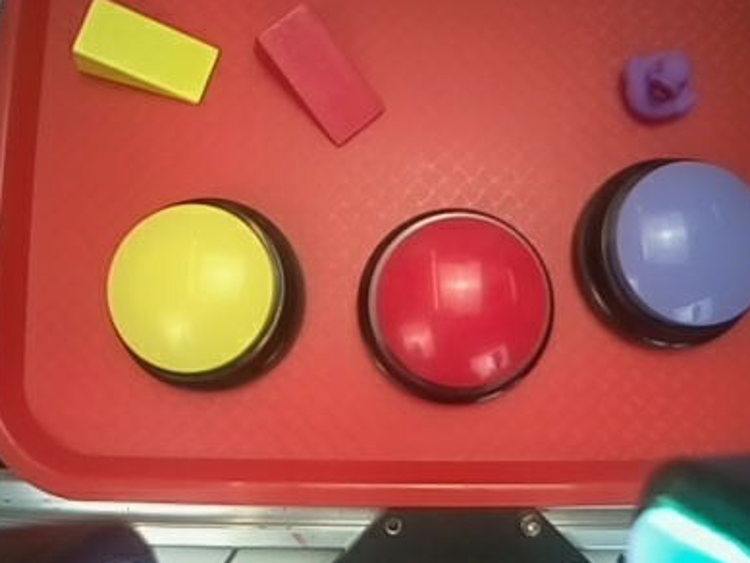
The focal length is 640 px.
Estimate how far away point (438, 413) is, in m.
0.29
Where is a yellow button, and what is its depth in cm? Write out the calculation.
Pixel: (193, 288)
Edge pixels: (109, 309), (275, 268)
Span in the image = sqrt((275 - 109)^2 + (309 - 268)^2) = 171 px
Actual span ≈ 7.1 cm
Distance = focal length * actual span / span in the image = 640 * 7.1 / 171 = 26.6 cm
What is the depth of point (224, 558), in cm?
28.7
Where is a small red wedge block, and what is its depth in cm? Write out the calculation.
Pixel: (321, 74)
Edge pixels: (278, 22), (359, 130)
Span in the image = sqrt((359 - 278)^2 + (130 - 22)^2) = 135 px
Actual span ≈ 5.9 cm
Distance = focal length * actual span / span in the image = 640 * 5.9 / 135 = 28.0 cm
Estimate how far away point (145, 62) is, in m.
0.29
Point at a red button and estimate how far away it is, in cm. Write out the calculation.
Pixel: (455, 301)
Edge pixels: (458, 213), (458, 402)
Span in the image = 402 - 213 = 189 px
Actual span ≈ 8.0 cm
Distance = focal length * actual span / span in the image = 640 * 8.0 / 189 = 27.1 cm
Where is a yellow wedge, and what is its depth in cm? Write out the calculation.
Pixel: (145, 49)
Edge pixels: (79, 29), (207, 82)
Span in the image = sqrt((207 - 79)^2 + (82 - 29)^2) = 139 px
Actual span ≈ 6.0 cm
Distance = focal length * actual span / span in the image = 640 * 6.0 / 139 = 27.6 cm
